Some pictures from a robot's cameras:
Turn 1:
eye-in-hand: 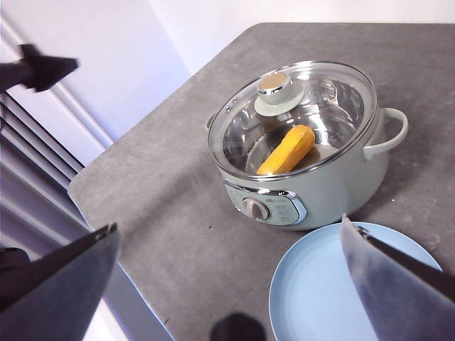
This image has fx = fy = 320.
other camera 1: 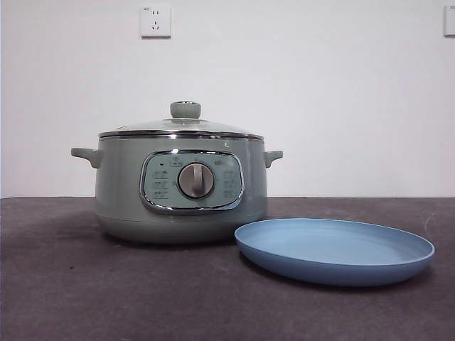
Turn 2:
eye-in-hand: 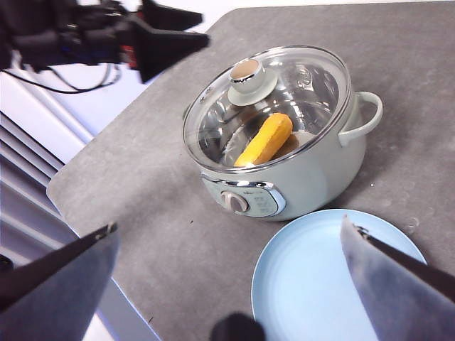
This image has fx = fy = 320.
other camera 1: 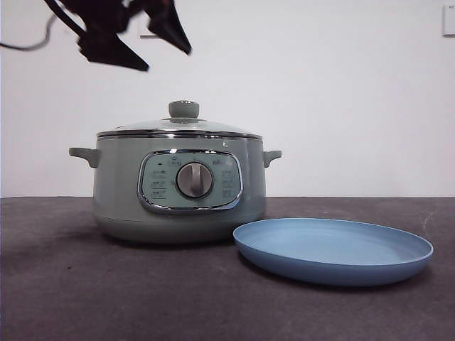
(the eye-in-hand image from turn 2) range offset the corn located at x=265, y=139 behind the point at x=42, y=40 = 15.7 cm
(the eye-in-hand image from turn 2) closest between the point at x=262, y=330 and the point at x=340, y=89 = The point at x=262, y=330
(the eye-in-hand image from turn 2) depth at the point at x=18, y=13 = 29.3 cm
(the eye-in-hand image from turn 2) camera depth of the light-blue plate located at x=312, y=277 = 39.5 cm
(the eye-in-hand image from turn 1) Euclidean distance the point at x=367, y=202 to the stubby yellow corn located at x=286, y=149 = 13.8 cm
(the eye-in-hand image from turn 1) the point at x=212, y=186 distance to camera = 62.2 cm
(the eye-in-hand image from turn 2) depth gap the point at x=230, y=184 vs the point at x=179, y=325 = 33.6 cm
